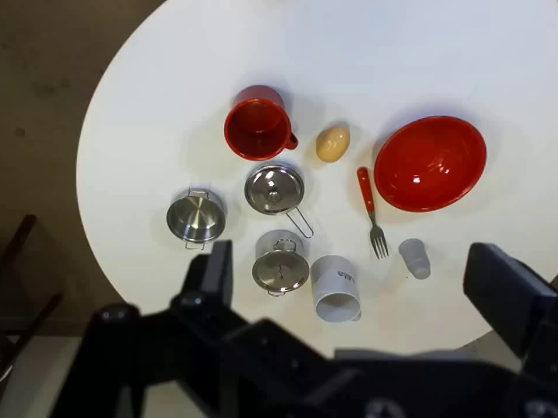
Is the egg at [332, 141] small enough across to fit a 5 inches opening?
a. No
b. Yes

b

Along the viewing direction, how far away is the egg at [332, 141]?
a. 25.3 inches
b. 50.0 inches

a

